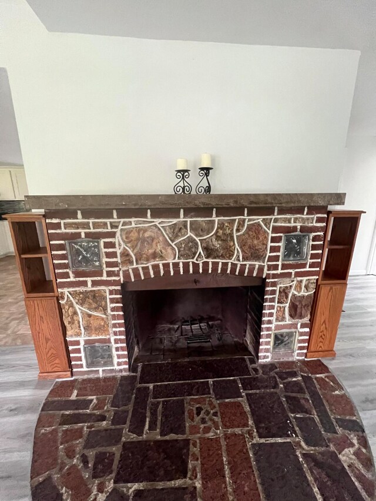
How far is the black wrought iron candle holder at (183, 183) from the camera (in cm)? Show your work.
Endpoints: (182, 169), (182, 194)
Physical size: about 18.6 cm
Size in the image = 194 - 169 = 25 px
Focal length: about 230 px
Distance = focal length * physical size / size in the image = 230 * 18.6 / 25 = 171.1 cm
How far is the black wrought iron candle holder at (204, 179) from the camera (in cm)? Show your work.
Endpoints: (204, 167), (202, 194)
Physical size: about 20.3 cm
Size in the image = sqrt((204 - 202)^2 + (194 - 167)^2) = 27 px
Distance = focal length * physical size / size in the image = 230 * 20.3 / 27 = 172.9 cm
